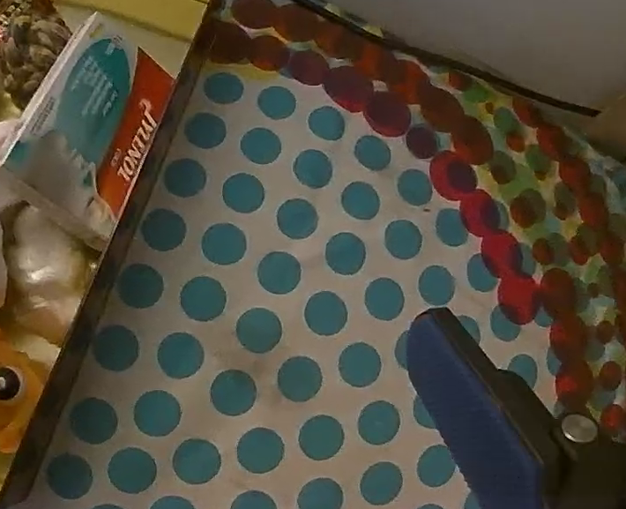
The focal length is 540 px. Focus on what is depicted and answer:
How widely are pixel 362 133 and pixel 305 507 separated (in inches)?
8.67

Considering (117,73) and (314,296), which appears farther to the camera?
(314,296)

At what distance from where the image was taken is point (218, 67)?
32.2 cm

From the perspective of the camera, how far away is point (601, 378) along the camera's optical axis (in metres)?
0.325

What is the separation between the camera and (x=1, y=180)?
21.0 cm

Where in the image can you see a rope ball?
(27,52)

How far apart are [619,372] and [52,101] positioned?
383 mm

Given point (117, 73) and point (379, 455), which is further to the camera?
point (379, 455)

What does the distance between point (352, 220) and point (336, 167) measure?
0.035m

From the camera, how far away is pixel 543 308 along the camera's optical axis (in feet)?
1.083

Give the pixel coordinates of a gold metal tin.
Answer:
(195, 17)

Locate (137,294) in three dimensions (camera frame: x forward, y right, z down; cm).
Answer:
(27.2, -9.0, 2.2)

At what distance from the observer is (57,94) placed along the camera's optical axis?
22.1cm

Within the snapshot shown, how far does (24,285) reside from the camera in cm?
22.5

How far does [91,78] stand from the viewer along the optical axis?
236 mm

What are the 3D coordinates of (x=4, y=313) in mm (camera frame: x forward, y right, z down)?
(227, -143, 33)

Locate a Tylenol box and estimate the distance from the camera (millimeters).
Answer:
(107, 109), 243 millimeters

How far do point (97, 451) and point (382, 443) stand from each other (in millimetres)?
147

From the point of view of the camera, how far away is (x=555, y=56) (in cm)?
34.2

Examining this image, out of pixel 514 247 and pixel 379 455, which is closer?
pixel 379 455
